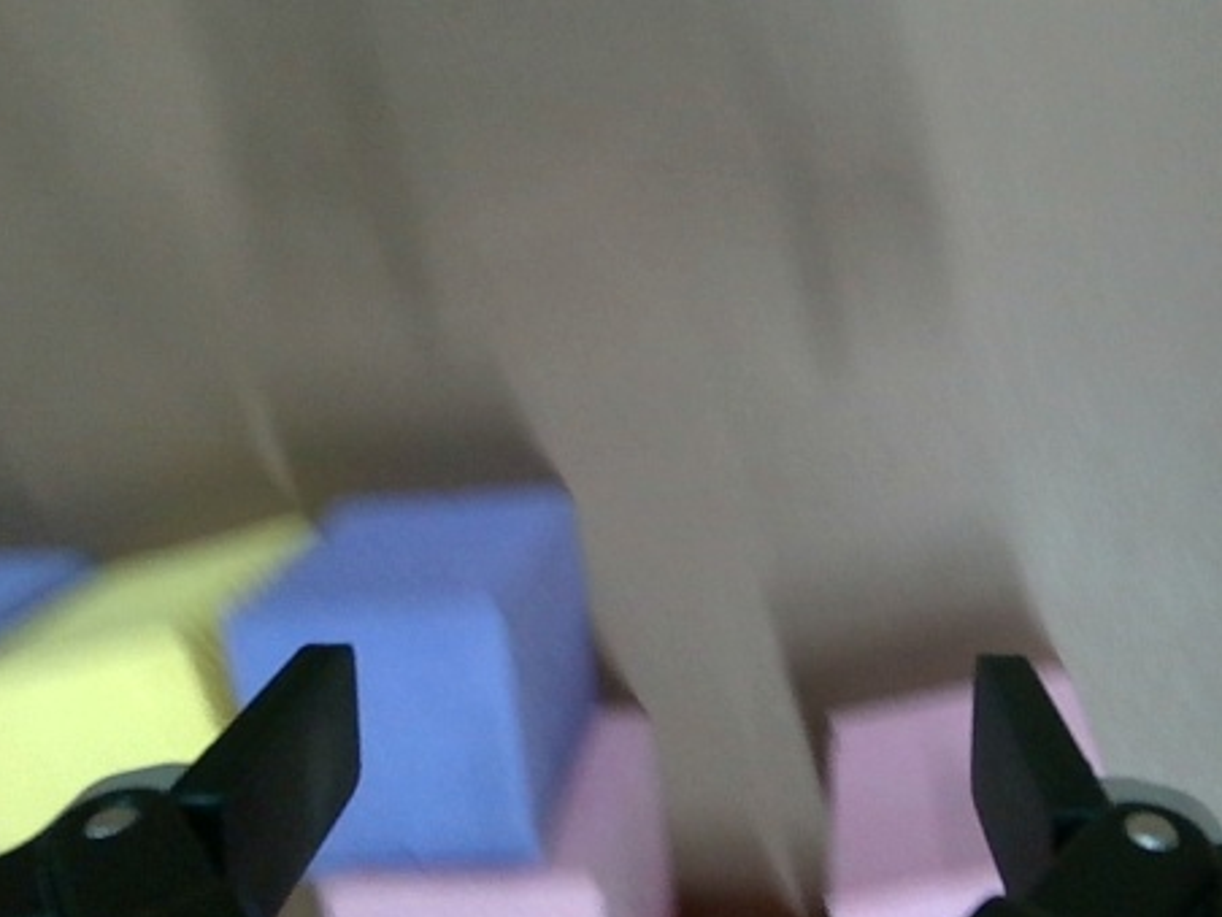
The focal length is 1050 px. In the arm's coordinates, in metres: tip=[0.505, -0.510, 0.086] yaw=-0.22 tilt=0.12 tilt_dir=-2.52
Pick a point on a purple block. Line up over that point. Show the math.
Purple block: pixel (414, 693)
Spot straight below the gripper: (721, 499)
Error right in the image ≈ -0.057 m
Error up in the image ≈ -0.020 m
Image right, in the arm's axes = (cos(yaw), sin(yaw)) = (cos(-0.22), sin(-0.22)) = (0.976, -0.218)
Image up, in the arm's axes = (-sin(yaw), cos(yaw)) = (0.218, 0.976)
Move = error right · image right + error up · image up = -0.057 · (0.976, -0.218) + (-0.020) · (0.218, 0.976) = (-0.060, -0.007) m
New position = tip + move = (0.505, -0.510) + (-0.060, -0.007) = (0.445, -0.517) m
Distance to move = √((-0.060)² + (-0.007)²) = 0.060 m
Lined up to begin with (within 0.02 m)? 0.060 ≥ 0.02, so no
